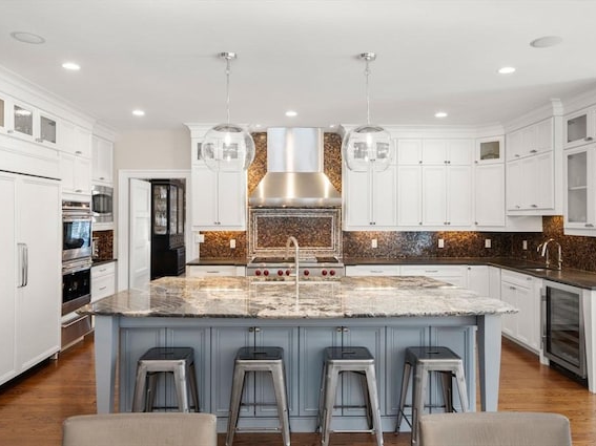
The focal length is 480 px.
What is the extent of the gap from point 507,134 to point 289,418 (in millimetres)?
4491

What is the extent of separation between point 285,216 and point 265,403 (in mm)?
3577

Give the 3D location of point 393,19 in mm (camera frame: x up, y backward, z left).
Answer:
(1222, -2885, -574)

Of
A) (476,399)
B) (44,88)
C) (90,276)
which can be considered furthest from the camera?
(90,276)

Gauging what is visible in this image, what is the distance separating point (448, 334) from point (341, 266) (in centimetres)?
266

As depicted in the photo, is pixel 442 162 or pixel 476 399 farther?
pixel 442 162

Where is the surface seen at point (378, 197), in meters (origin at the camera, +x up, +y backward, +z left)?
(0.32, -6.18, -1.04)

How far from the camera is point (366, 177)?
6177 millimetres

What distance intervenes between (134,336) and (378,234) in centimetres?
408

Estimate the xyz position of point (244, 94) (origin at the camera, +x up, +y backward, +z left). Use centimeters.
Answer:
(122, -460, 51)

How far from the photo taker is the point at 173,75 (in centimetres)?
397

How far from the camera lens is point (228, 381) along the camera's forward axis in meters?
3.12

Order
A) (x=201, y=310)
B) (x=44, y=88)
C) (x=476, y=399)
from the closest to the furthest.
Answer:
(x=201, y=310)
(x=476, y=399)
(x=44, y=88)

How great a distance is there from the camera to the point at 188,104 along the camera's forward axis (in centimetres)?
495

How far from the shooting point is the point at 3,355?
3.86 metres

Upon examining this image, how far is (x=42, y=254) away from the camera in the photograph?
4402mm

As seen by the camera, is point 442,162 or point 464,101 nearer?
point 464,101

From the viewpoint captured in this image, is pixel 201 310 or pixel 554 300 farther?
pixel 554 300

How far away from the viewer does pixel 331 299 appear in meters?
3.13

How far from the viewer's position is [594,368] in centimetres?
387

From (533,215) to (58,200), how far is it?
5099 mm

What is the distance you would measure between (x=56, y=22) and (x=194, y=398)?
2.47m

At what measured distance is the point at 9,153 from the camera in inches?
154
